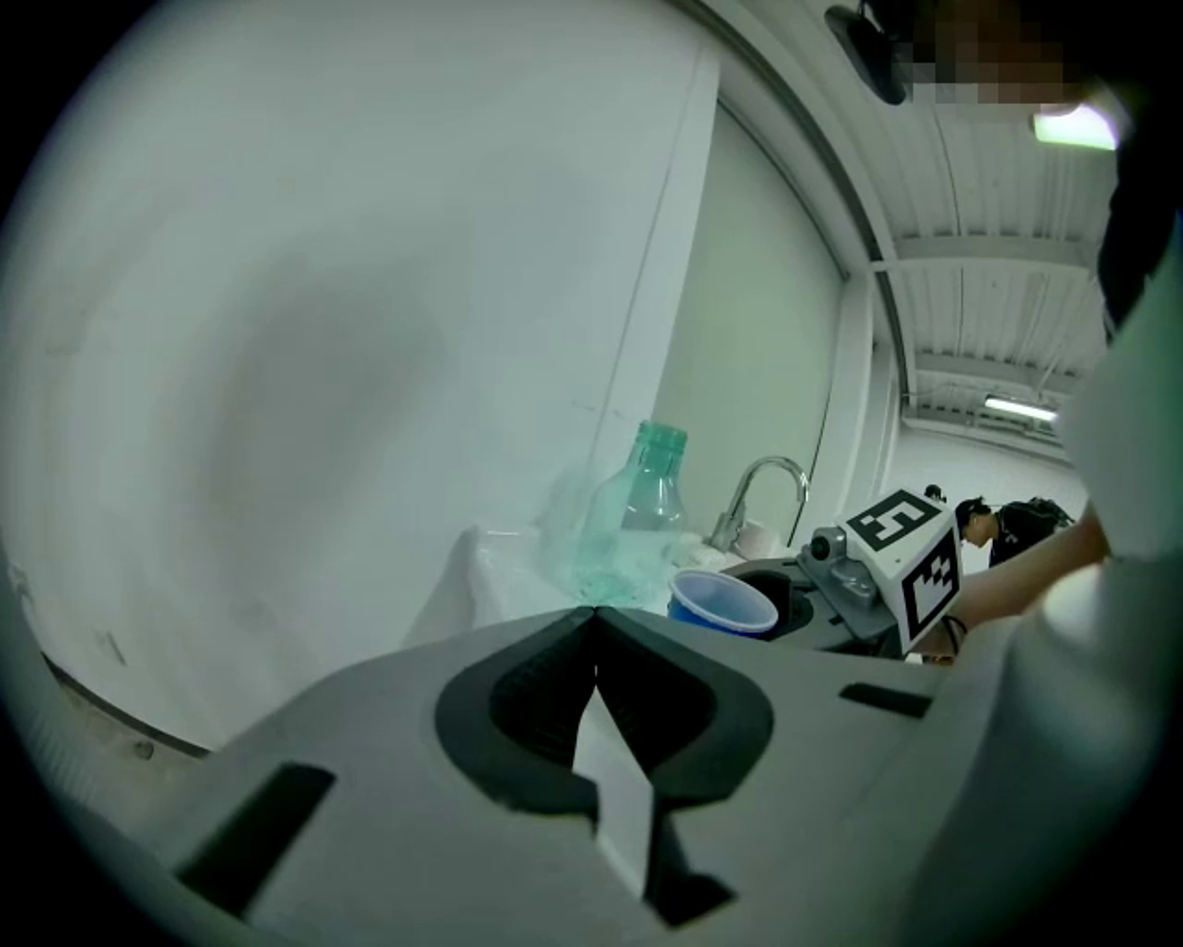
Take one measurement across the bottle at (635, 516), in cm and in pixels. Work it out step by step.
Real size ≈ 12.3 cm
Edge pixels: (591, 506), (682, 528)
Size in pixels = √((682 − 591)² + (528 − 506)²) = 94 px
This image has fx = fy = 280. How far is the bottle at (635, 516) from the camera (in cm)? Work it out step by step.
Depth = focal length × real size ÷ size in pixels = 280 × 12.3 ÷ 94 = 36.6 cm
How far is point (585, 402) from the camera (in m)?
0.409
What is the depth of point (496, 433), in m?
0.358
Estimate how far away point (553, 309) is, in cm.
35.5
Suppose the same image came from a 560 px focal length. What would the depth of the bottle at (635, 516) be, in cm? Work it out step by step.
Depth = focal length × real size ÷ size in pixels = 560 × 12.3 ÷ 94 = 73.3 cm
